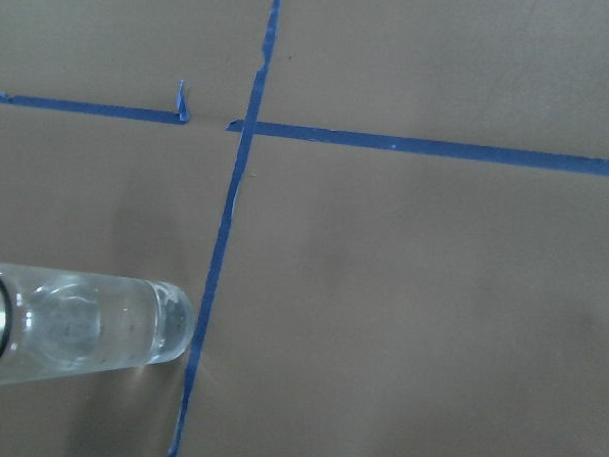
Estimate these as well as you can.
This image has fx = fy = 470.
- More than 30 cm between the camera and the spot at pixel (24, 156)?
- Yes.
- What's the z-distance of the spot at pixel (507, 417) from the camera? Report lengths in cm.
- Around 28.0 cm.
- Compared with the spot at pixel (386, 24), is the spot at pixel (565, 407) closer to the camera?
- Yes.
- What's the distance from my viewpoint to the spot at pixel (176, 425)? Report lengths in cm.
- Around 34.8 cm.
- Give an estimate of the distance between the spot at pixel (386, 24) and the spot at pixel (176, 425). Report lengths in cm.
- Around 33.2 cm.
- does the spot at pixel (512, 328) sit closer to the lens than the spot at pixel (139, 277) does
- Yes.
